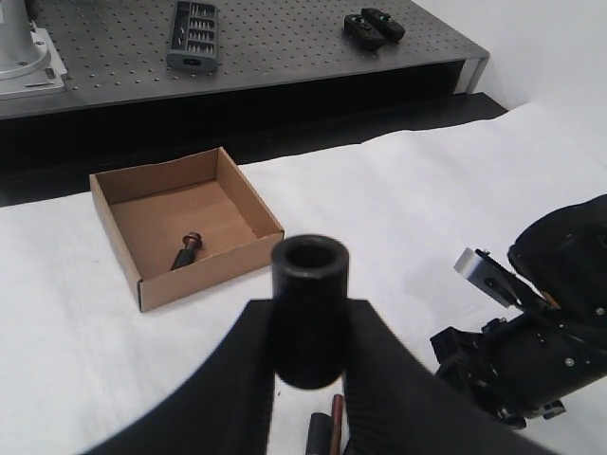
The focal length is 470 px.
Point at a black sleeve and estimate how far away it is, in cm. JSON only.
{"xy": [310, 285], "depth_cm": 10.0}
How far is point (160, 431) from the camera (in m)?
0.064
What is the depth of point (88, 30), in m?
0.672
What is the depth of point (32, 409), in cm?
36.2
